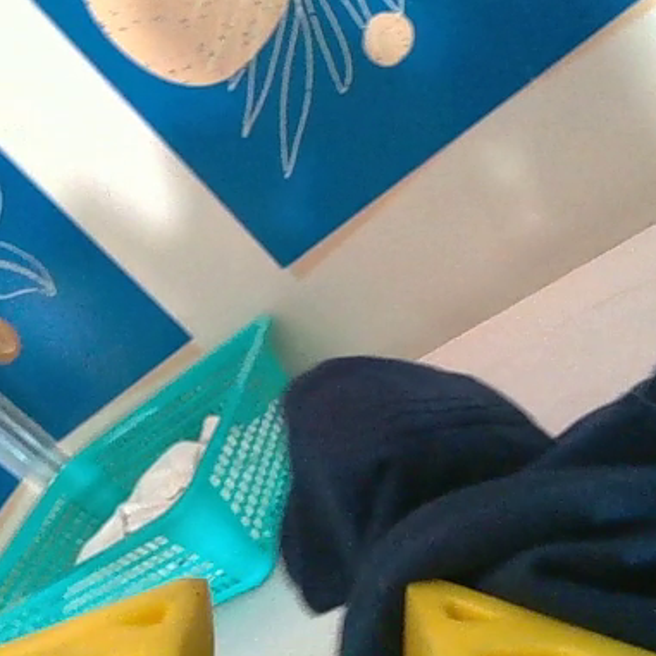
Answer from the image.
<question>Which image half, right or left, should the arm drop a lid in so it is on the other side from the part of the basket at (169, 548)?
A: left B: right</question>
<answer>B: right</answer>
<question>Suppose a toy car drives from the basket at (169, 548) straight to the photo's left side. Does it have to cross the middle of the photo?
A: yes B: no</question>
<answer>B: no</answer>
